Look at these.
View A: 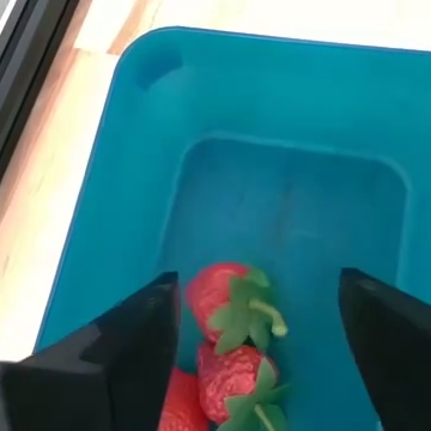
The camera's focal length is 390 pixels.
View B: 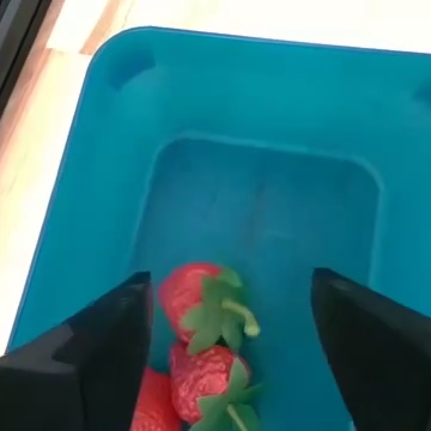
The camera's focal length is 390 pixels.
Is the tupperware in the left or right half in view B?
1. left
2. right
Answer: 2. right
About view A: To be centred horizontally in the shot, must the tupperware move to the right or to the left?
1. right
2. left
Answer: 2. left
